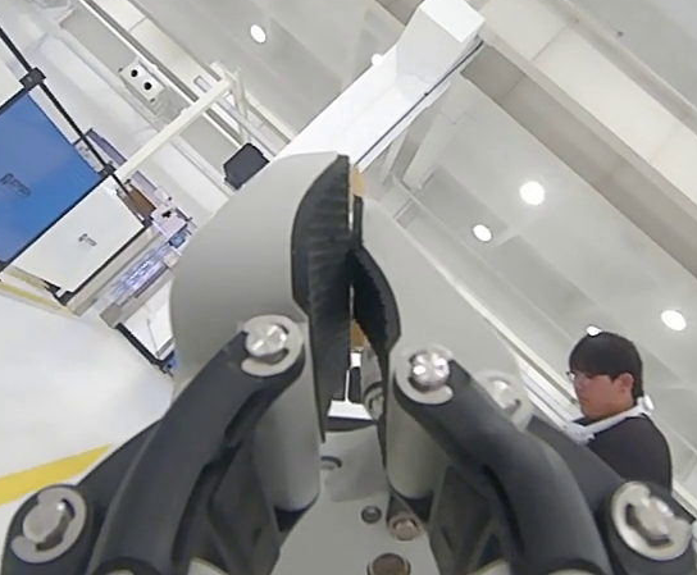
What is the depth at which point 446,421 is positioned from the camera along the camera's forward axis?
0.095m

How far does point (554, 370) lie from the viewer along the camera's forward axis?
279.99 inches

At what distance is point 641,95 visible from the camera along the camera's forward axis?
4750 millimetres

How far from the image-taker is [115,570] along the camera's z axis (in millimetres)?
75

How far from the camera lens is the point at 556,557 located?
7.6 cm
